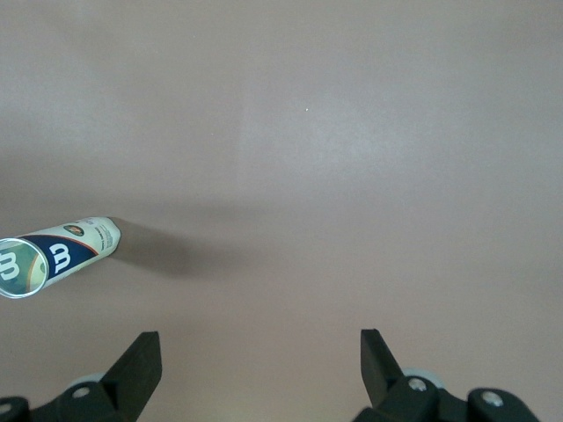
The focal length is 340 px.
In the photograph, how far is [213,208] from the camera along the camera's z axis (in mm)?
607

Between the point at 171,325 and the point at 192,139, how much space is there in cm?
34.5

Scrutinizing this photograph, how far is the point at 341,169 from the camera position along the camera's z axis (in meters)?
0.60

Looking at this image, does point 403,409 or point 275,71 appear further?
point 275,71

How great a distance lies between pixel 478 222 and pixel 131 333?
2.205 feet

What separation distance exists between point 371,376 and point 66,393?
10.5 cm

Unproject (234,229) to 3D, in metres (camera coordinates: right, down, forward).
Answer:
(-0.088, 0.030, 0.611)

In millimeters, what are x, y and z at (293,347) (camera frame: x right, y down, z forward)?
(19, 254, 638)

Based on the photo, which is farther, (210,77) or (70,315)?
(70,315)

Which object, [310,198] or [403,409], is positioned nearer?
[403,409]

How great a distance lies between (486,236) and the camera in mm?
614

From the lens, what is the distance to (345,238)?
614mm

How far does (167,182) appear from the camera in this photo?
60.1 cm

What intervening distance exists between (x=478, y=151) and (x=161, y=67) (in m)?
0.57

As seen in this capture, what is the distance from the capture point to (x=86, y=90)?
58.1 centimetres

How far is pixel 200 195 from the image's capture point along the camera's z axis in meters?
0.60

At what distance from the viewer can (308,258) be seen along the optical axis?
2.026ft
